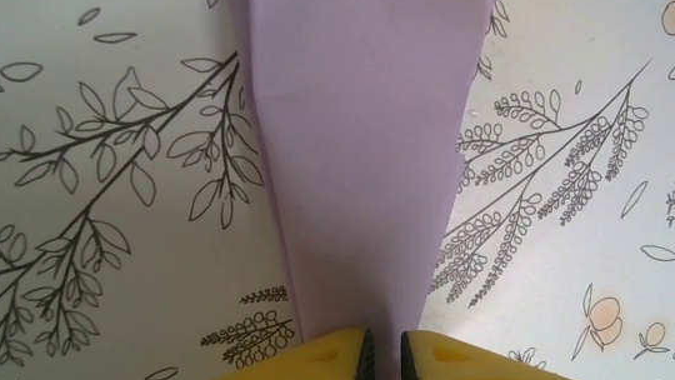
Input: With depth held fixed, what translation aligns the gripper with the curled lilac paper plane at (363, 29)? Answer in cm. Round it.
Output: left 0 centimeters, up 6 centimeters
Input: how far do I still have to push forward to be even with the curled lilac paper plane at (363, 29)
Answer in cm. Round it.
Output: 2 centimeters
